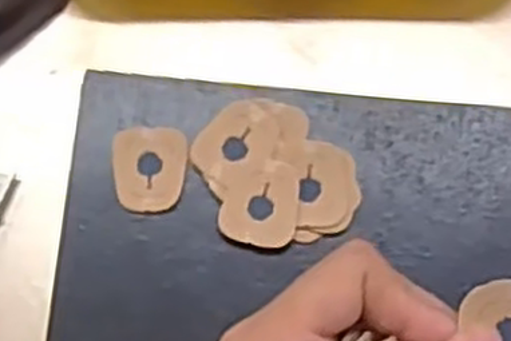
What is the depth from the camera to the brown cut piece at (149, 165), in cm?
43.1
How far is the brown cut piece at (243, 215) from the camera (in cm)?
42.4
